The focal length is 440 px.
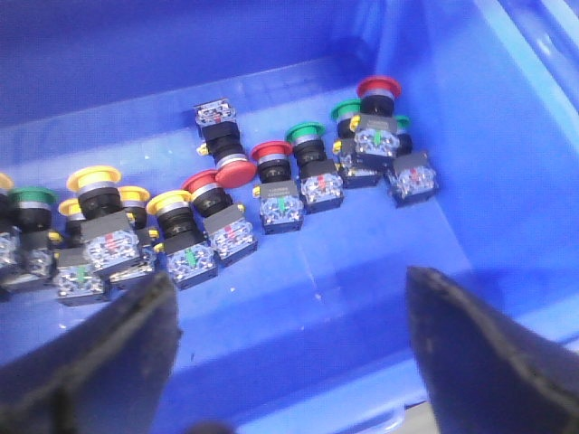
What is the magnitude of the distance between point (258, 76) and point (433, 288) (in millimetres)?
392

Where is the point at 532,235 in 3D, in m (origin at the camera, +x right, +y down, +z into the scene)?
(0.165, 0.026, 0.305)

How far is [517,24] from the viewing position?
1.069 ft

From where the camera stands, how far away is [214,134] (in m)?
0.394

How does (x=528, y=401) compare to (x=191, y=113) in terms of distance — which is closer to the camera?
(x=528, y=401)

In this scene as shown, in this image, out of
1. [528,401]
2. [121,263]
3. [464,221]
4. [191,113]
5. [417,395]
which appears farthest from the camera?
[191,113]

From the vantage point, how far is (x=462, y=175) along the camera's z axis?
14.21 inches

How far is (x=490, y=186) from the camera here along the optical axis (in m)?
0.332

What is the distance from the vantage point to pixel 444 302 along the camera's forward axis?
0.305 feet

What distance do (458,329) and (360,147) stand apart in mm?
286

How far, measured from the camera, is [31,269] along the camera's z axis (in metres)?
0.331

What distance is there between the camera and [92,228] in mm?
322

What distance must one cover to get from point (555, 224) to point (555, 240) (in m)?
0.011

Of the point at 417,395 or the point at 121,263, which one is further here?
the point at 121,263

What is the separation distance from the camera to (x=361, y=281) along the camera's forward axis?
0.376 m

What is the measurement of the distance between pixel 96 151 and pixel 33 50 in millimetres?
98

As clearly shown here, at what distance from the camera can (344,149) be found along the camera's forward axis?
1.295ft

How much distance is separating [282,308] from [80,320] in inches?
6.19

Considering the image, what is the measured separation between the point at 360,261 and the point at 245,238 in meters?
0.102

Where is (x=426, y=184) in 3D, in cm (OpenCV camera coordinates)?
(11.8, -1.0, 38.4)

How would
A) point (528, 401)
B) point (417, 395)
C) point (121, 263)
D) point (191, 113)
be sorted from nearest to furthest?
point (528, 401)
point (417, 395)
point (121, 263)
point (191, 113)

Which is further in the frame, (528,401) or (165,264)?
(165,264)

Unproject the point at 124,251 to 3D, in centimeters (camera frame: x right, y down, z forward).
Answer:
(-11.9, 3.9, 32.0)
